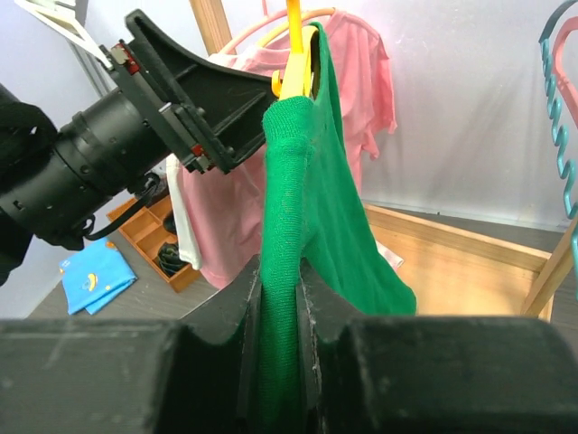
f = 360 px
If you measured from the camera, would the point at 288,174 or the point at 198,302 be closer? the point at 288,174
The point at 468,33 is how far from the camera? 568 mm
Next, the distance between the point at 198,302 and the point at 468,33. 708 mm
Can you measure the point at 358,156 to the point at 288,174? 534 mm
The point at 462,264 is how far from the camera? 709 mm
Tell me which of the point at 480,292 and the point at 134,136 is more distant from the lens. the point at 480,292
Let me know whether the point at 358,156 is farther from the camera than 1100 mm. nope
Let me check the distance from the point at 480,292 to the point at 134,136. 665 mm
